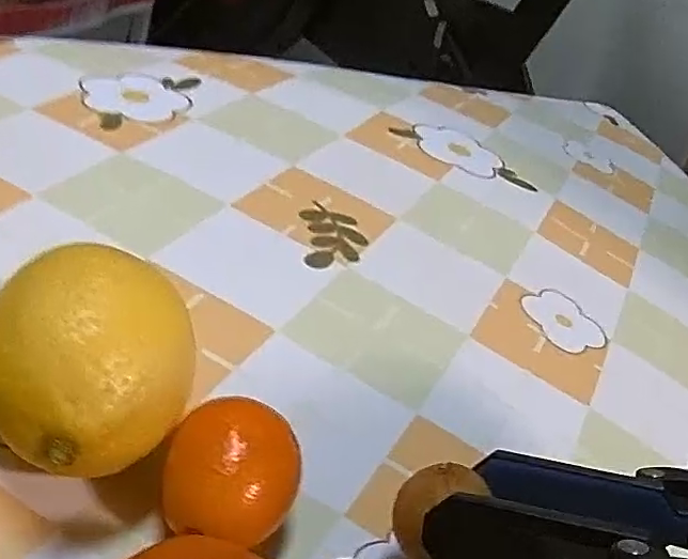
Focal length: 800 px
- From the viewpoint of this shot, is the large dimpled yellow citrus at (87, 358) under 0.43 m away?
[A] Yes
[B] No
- A
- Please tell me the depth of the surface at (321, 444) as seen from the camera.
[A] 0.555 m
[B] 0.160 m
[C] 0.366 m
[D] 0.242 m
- D
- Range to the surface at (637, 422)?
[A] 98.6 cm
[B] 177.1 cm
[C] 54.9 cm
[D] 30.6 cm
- D
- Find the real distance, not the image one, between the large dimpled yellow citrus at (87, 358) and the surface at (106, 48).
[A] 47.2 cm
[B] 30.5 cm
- B
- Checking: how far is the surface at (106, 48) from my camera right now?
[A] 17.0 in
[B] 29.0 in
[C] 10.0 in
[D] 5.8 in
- A
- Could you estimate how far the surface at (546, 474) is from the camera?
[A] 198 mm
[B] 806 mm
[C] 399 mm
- A
